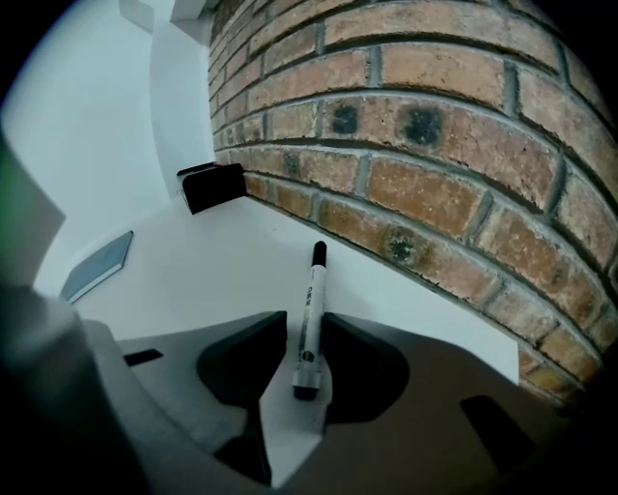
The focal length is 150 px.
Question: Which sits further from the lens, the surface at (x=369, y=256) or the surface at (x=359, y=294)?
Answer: the surface at (x=369, y=256)

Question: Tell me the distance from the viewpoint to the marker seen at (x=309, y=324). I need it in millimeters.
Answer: 104 mm

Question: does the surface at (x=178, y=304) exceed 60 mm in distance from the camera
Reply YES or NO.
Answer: YES

